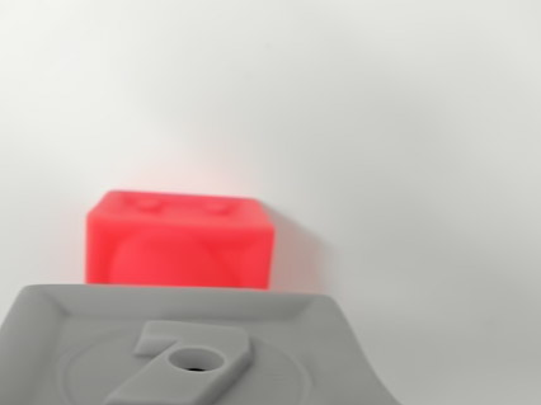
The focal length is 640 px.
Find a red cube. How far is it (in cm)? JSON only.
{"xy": [146, 239], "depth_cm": 18.3}
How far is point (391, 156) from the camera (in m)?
0.225
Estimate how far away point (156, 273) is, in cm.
18.6
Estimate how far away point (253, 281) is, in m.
0.184
